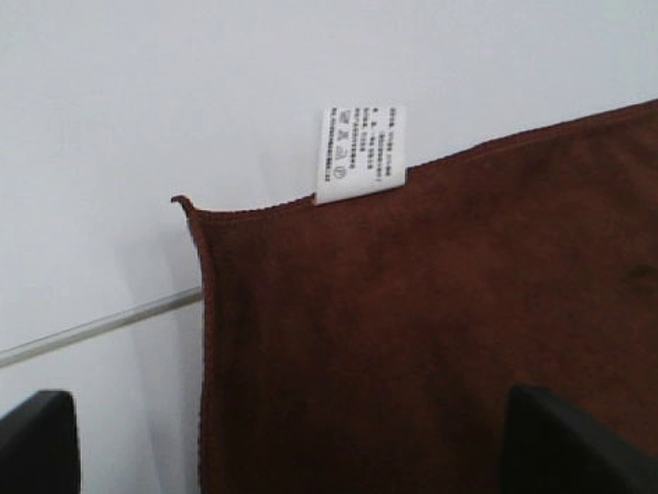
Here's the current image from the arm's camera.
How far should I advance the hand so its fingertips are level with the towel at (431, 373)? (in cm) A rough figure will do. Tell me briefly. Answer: 6 cm ahead.
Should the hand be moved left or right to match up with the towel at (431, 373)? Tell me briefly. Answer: Right, I think.
